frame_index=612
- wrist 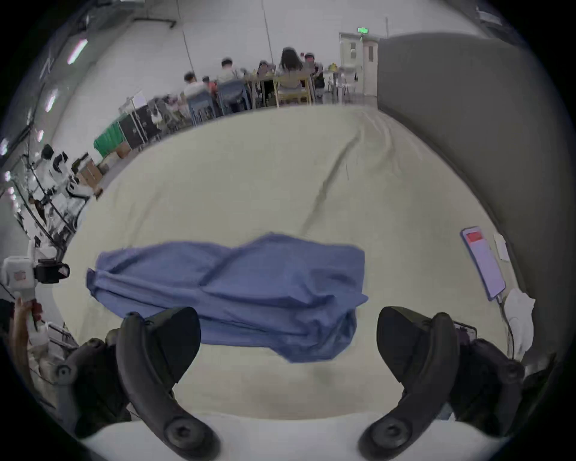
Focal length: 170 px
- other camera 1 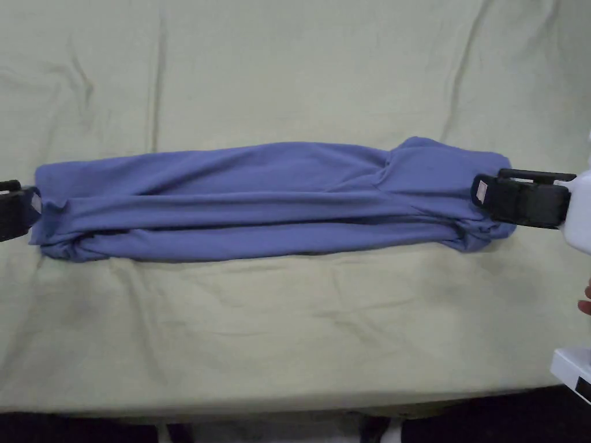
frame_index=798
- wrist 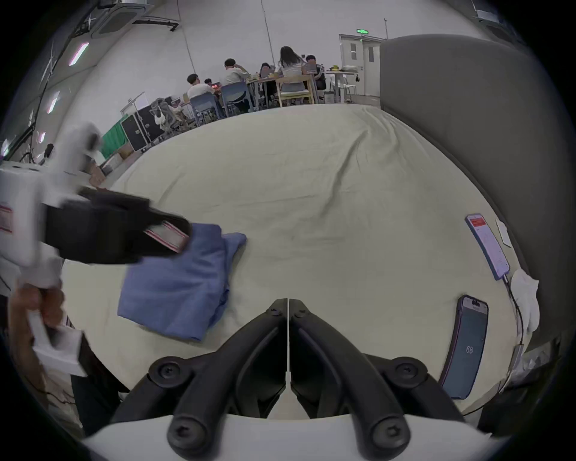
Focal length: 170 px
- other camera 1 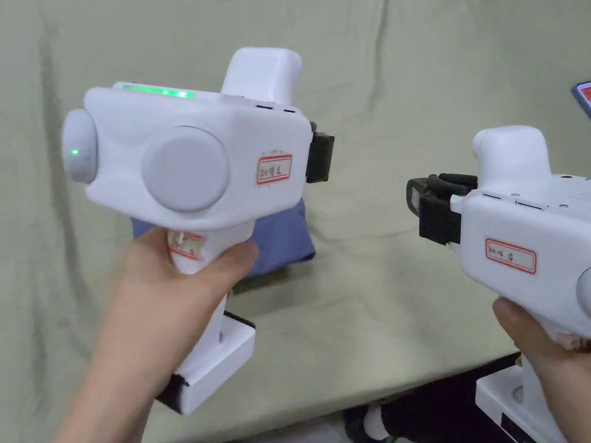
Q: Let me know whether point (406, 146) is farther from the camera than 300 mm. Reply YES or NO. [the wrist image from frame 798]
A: YES
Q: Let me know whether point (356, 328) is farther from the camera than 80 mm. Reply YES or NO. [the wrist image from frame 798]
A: YES
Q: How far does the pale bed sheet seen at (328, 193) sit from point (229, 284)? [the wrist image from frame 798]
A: 258 mm
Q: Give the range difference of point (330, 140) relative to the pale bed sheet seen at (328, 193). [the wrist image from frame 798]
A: 169 mm
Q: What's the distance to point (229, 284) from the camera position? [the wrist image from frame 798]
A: 249 mm
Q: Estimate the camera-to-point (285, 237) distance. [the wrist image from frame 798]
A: 290 mm
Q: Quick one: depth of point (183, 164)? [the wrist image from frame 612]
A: 590 mm
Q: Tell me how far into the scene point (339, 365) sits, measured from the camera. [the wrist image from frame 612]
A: 166 mm
